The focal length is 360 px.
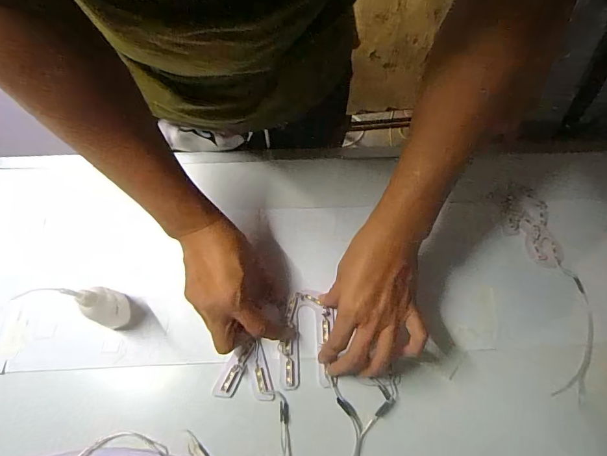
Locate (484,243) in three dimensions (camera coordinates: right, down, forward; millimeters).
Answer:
(242, 20, 476)

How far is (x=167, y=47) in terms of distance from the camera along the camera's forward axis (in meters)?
0.333

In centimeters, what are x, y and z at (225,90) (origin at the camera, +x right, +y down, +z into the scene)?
(-9.1, -16.2, 43.3)

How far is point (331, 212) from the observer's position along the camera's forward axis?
49.6cm

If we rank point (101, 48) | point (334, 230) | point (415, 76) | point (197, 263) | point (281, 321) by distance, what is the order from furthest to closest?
point (415, 76) > point (334, 230) > point (281, 321) > point (197, 263) > point (101, 48)

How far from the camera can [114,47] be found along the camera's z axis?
1.056ft

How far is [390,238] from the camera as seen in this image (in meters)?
0.353

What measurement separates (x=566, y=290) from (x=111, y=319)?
54.3cm

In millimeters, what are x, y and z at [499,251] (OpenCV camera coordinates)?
(259, 31, 469)

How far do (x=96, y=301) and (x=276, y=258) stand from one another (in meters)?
0.201

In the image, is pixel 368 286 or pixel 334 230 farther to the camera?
pixel 334 230

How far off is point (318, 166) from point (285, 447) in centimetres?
36.0

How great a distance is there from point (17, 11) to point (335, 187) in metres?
0.369

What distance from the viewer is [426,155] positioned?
1.103 feet

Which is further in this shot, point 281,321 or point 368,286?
point 281,321

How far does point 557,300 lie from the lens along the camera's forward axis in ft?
1.452

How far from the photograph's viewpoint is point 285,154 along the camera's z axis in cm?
58.2

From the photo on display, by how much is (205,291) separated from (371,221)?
0.185 meters

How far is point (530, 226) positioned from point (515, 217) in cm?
2.2

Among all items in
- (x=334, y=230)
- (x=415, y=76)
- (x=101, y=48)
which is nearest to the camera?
(x=101, y=48)

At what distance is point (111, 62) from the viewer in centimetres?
32.8

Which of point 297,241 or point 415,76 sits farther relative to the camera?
point 415,76

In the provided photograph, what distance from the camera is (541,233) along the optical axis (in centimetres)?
47.0
